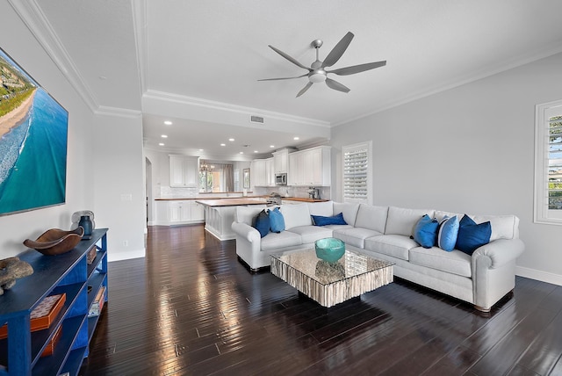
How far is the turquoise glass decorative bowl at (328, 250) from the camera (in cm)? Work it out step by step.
Opposite edges: (314, 250), (345, 250)
Physical span ≈ 35.0 cm
Span in pixels = 345 - 314 = 31 px
Focal length ≈ 230 px
Distance from the camera = focal length * physical span / span in pixels = 230 * 35.0 / 31 = 259.7 cm
